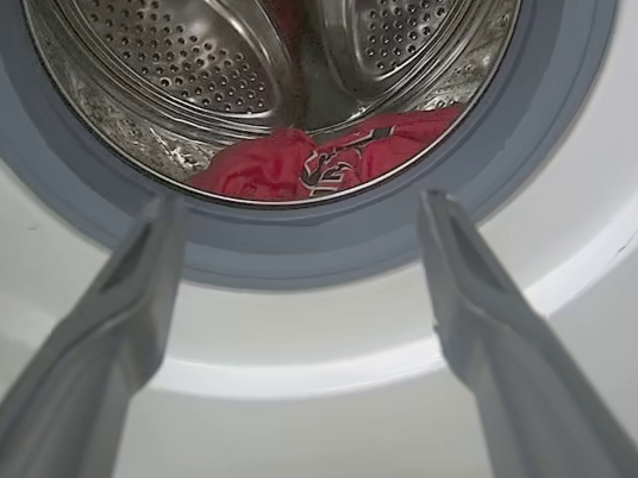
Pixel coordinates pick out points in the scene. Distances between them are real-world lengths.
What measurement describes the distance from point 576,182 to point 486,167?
5.9 centimetres

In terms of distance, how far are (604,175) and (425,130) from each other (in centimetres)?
18.3

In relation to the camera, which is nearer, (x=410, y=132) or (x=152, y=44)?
(x=410, y=132)

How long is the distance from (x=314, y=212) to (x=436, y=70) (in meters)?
0.345

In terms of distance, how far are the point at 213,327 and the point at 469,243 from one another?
0.337 meters

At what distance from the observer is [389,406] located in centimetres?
44.2

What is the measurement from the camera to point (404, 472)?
1.637 ft

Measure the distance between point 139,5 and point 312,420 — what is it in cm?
48.4

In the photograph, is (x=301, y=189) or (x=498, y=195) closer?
(x=498, y=195)

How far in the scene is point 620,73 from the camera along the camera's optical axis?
0.315 m

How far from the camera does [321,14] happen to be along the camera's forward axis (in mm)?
655

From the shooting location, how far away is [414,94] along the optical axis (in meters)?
0.697

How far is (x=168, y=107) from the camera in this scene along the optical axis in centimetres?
71.0

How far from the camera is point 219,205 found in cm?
43.2

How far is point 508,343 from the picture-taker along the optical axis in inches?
2.84

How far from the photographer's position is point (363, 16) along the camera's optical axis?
0.663 meters

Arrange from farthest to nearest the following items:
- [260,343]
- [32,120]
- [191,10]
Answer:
1. [191,10]
2. [260,343]
3. [32,120]

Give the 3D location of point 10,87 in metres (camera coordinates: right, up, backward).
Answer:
(-0.159, 0.078, -0.293)

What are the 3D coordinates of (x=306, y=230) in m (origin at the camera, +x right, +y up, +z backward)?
(-0.009, 0.006, -0.406)

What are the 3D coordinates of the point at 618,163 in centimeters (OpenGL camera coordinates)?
(17.9, 4.5, -35.0)

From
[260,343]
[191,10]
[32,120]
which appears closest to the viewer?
[32,120]

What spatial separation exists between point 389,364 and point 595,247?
6.24 inches

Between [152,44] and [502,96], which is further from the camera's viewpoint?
[152,44]
